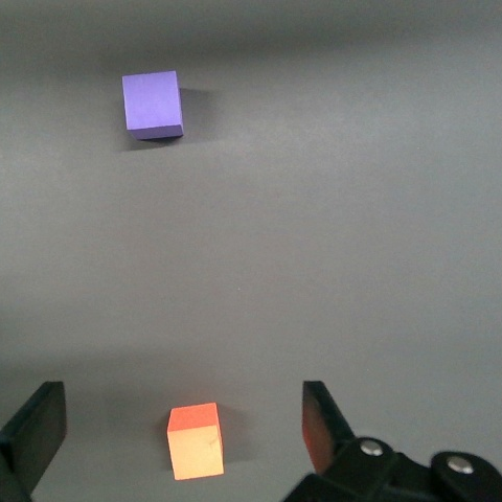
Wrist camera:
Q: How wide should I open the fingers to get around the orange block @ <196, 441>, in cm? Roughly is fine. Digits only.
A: 6
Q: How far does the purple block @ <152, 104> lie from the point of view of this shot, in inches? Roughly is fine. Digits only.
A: 18
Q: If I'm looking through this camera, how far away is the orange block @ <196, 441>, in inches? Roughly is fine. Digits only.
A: 19
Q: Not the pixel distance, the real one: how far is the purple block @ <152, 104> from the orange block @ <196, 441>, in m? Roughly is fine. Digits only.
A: 0.40
